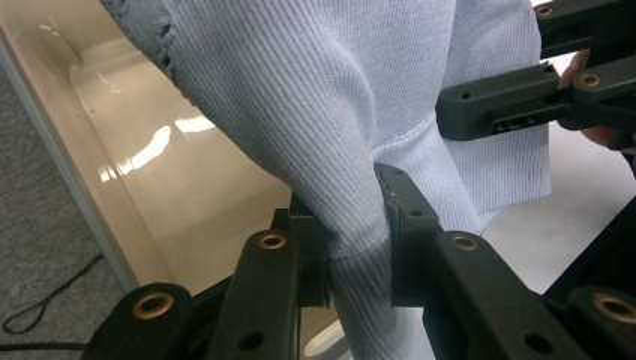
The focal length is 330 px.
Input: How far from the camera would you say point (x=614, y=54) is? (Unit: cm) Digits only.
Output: 13.2
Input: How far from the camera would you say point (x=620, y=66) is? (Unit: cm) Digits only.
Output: 10.3
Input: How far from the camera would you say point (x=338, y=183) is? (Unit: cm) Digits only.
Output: 7.5
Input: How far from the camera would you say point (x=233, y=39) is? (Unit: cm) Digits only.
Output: 6.6
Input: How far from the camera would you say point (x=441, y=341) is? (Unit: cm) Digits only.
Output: 6.4
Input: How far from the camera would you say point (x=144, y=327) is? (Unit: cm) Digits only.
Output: 5.2
